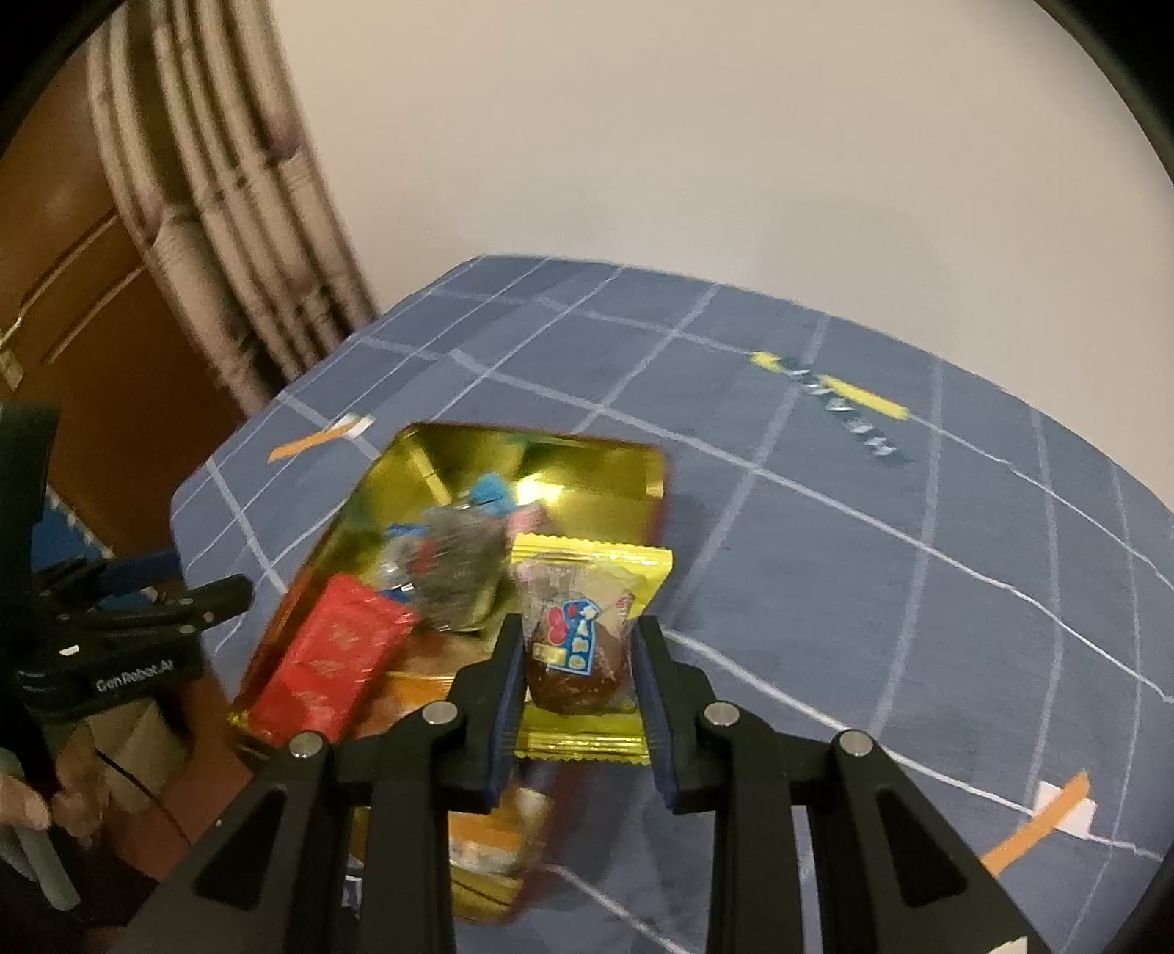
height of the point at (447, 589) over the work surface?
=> roughly 3.2 centimetres
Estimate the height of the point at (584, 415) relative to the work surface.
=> roughly 0.0 centimetres
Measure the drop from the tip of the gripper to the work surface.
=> roughly 9.1 centimetres
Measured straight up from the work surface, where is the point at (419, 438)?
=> roughly 3.9 centimetres
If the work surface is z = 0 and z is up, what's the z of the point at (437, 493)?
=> roughly 0.0 centimetres
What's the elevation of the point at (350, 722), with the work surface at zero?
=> roughly 2.7 centimetres
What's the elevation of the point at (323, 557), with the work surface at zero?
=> roughly 4.3 centimetres
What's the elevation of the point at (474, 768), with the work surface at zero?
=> roughly 13.8 centimetres
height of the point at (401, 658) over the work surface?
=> roughly 2.0 centimetres
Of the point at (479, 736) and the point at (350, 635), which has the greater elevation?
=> the point at (479, 736)
